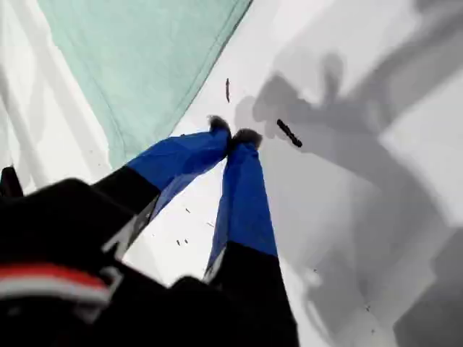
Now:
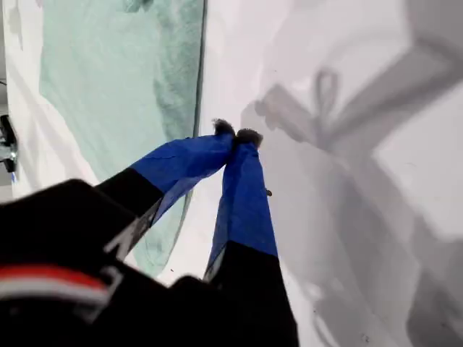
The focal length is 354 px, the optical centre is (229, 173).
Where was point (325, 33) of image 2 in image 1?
out of view
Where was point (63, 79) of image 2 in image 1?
out of view
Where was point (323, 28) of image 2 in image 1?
out of view
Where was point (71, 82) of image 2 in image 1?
out of view
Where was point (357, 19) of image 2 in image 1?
out of view
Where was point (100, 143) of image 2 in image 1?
[80, 33]
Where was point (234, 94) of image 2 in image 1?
[281, 15]
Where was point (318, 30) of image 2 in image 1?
out of view
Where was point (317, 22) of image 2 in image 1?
out of view
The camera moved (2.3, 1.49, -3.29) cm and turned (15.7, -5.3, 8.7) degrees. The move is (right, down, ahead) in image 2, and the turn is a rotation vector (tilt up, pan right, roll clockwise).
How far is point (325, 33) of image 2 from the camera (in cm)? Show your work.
In image 1: out of view, so can't triangulate
Estimated depth ≈ 13.3 cm
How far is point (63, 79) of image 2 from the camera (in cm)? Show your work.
In image 1: out of view, so can't triangulate
Estimated depth ≈ 32.9 cm
